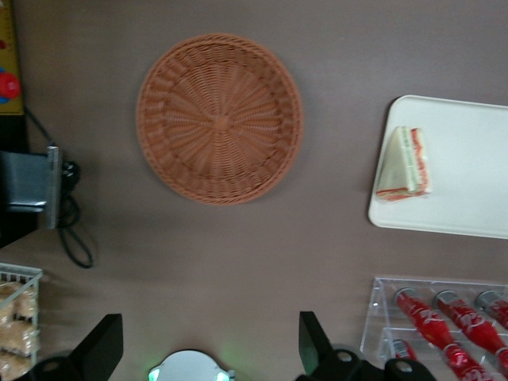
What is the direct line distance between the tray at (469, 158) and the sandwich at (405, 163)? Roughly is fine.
Looks like 16 cm.
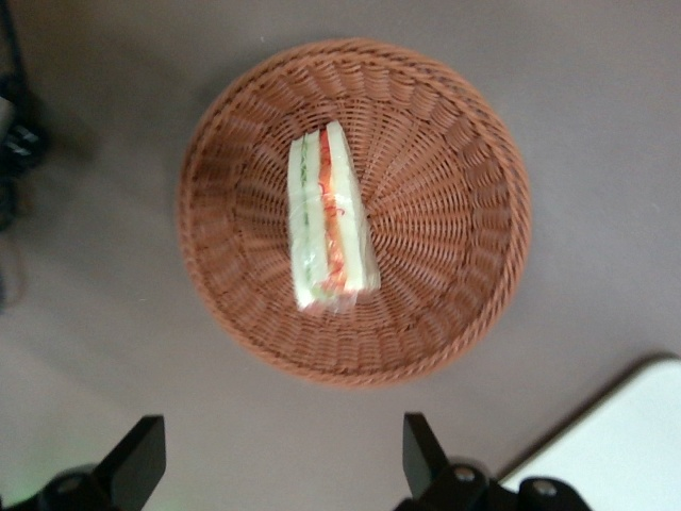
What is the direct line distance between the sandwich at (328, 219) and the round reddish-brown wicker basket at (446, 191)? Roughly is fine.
Looks like 13 cm.
